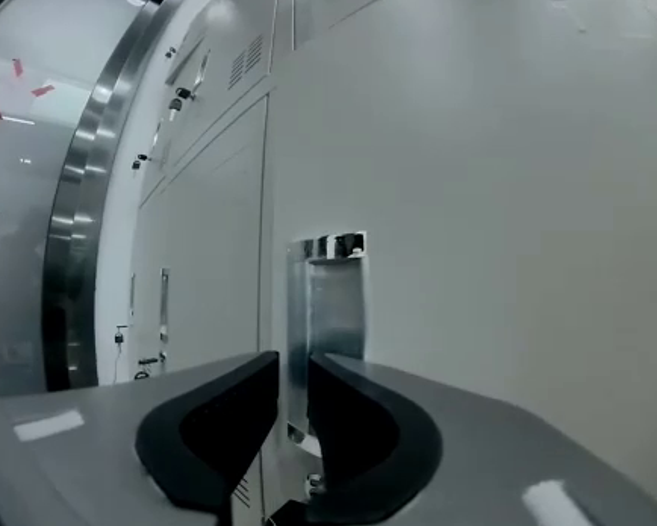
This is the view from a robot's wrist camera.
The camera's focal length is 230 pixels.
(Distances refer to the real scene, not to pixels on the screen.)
Question: Work out how far the spot at x=129, y=244 is from the spot at x=133, y=64. No need to be exact.
Answer: approx. 25 inches

Question: What's the camera's distance to the spot at x=121, y=288? No need to be exact.
Answer: approx. 18 inches

Question: How far off is the spot at x=135, y=161 from whoever took this picture? No need to be exact.
Answer: approx. 19 inches

Question: i need the depth for the spot at x=129, y=244
No need to be exact.
Answer: approx. 18 inches

